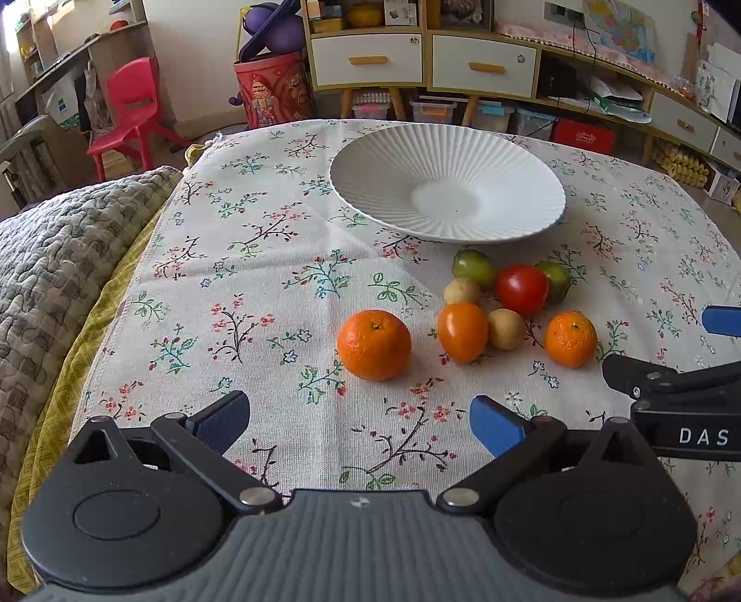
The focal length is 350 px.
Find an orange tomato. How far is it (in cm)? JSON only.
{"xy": [461, 322], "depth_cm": 19.8}
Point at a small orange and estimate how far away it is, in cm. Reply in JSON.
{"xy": [374, 341], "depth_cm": 18.4}
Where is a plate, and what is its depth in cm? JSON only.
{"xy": [425, 180], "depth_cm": 32.3}
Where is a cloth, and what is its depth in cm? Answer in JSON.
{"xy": [253, 270], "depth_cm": 26.6}
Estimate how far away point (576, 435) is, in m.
0.08
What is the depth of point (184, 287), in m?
0.26
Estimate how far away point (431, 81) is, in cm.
94.9
